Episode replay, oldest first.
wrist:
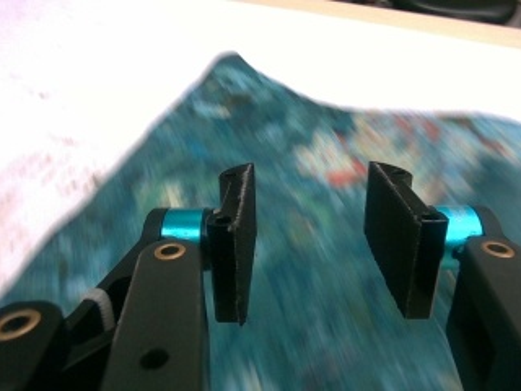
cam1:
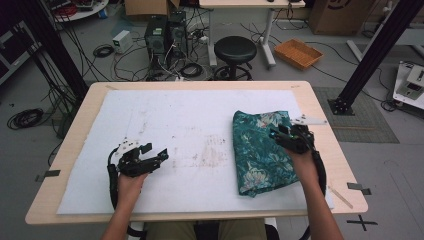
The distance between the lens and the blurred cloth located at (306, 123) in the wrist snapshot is 24.1 cm.
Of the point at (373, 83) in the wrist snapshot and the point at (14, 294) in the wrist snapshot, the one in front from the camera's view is the point at (14, 294) in the wrist snapshot.
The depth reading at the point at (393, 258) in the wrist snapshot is 9.1 cm.
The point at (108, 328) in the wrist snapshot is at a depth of 7.0 cm.
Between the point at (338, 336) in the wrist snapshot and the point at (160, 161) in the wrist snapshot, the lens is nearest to the point at (338, 336) in the wrist snapshot.
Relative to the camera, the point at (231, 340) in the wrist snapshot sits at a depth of 15.6 cm.
